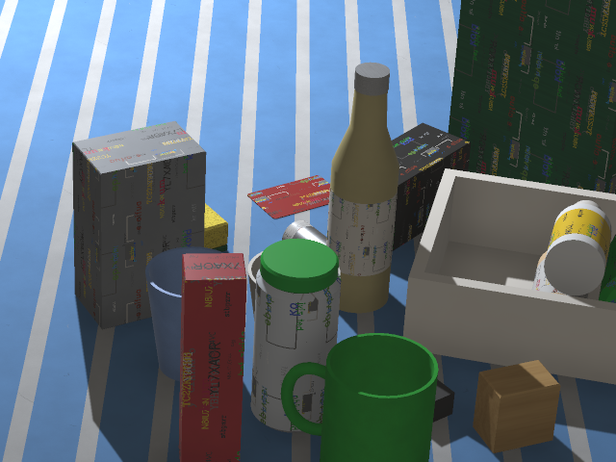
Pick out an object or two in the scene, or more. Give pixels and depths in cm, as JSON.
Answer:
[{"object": "box", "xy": [133, 214], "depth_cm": 163.9}]

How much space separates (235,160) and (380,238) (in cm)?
31.1

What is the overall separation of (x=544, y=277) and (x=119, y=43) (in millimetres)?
686

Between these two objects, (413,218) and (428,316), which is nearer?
(428,316)

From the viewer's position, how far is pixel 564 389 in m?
1.643

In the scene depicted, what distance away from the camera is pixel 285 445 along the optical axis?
155.7 cm

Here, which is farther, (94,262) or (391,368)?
(94,262)

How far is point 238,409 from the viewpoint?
1484 millimetres

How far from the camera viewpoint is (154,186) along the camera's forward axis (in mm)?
1635

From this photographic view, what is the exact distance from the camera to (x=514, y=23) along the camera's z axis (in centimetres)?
181.5

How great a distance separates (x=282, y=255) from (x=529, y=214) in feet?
1.210

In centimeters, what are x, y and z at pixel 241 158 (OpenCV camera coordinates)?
(-6.9, -7.5, 196.2)

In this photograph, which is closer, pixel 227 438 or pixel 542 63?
pixel 227 438

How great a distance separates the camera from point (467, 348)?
1.668 m

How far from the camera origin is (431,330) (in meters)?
1.667

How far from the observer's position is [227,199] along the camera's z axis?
188.9 cm

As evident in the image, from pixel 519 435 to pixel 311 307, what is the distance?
0.210 m

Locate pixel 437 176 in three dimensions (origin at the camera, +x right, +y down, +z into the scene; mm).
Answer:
(125, -52, 1836)
